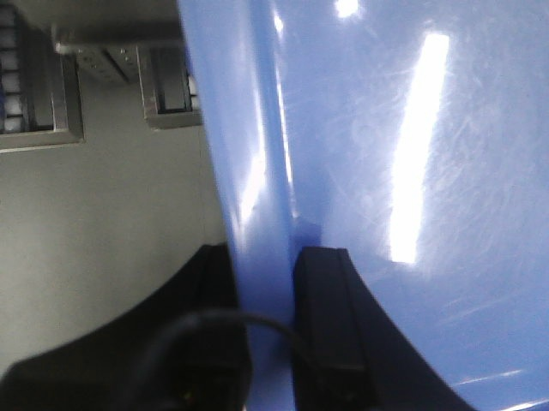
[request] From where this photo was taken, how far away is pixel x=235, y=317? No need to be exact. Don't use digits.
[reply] eighty-nine millimetres
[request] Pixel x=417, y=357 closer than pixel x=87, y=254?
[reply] yes
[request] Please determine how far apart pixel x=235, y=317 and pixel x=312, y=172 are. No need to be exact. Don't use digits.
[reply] sixty millimetres
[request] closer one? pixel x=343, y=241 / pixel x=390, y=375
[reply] pixel x=390, y=375
